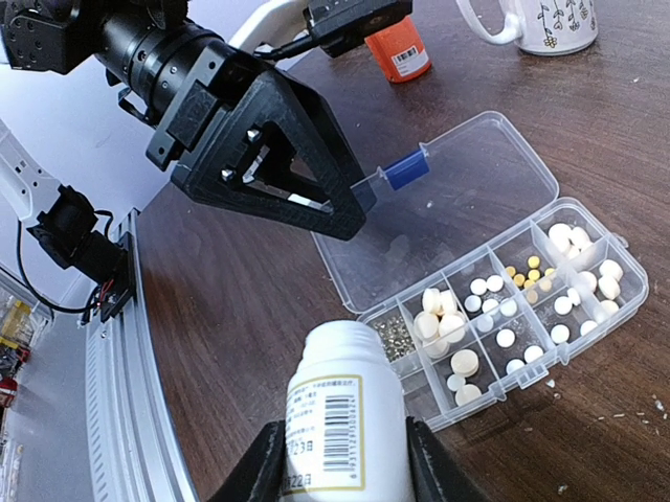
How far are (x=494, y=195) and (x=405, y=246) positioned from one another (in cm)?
6.2

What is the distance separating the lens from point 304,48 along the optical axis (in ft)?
0.530

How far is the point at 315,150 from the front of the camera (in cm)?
14.1

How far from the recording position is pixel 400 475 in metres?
0.068

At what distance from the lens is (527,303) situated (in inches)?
5.28

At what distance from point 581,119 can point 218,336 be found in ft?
0.988

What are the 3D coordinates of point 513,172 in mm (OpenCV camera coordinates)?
(106, -47, 197)

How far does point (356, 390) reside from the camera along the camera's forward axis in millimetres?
80

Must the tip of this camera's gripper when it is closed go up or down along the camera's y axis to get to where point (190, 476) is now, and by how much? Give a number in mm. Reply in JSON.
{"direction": "down", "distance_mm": 92}

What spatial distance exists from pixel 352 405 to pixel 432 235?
14.2 centimetres

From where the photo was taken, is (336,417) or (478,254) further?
(478,254)

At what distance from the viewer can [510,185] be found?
19.3 centimetres

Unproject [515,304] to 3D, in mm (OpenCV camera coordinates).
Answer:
(78, 25, 145)

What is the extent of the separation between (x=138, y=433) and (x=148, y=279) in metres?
0.201

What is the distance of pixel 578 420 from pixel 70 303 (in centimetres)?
74.0

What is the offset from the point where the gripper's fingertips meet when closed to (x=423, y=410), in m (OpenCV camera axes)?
(0.034, 0.016, 0.049)

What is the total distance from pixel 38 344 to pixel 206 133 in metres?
0.751

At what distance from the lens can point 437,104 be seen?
284 mm

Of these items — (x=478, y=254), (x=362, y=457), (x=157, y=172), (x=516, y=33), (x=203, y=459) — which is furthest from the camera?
(x=157, y=172)

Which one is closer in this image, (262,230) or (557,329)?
(557,329)

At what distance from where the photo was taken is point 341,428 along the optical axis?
73 millimetres

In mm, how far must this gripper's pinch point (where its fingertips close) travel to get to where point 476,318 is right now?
82

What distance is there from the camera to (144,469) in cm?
20.1

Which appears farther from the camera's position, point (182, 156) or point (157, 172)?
point (157, 172)

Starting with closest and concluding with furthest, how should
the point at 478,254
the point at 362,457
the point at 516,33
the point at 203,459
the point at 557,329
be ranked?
the point at 362,457 → the point at 557,329 → the point at 478,254 → the point at 203,459 → the point at 516,33

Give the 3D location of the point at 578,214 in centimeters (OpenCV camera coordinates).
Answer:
(11.5, -1.6, 14.5)

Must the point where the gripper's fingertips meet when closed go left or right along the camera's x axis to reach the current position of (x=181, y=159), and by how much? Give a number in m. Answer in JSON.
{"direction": "left", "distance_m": 0.072}
